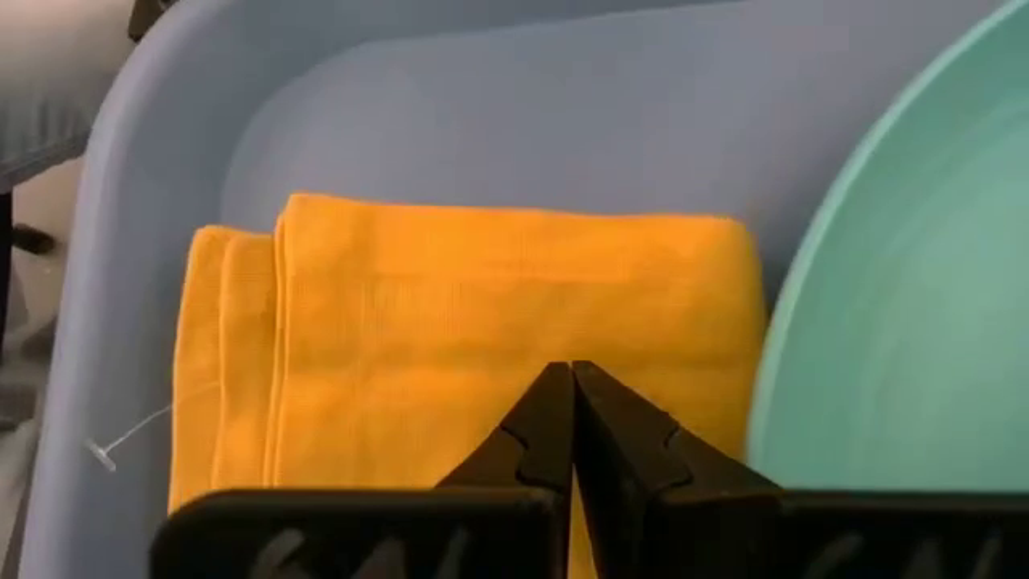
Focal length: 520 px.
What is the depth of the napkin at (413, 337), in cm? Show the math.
Actual span ≈ 12.4 cm
Edges: (173, 359), (763, 306)
Apparent span = sqrt((763 - 173)^2 + (359 - 306)^2) = 592 px
Distance = focal length * actual span / apparent span = 520 * 12.4 / 592 = 10.9 cm
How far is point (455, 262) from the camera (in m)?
0.11
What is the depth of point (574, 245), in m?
0.11
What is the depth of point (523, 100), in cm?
13.6
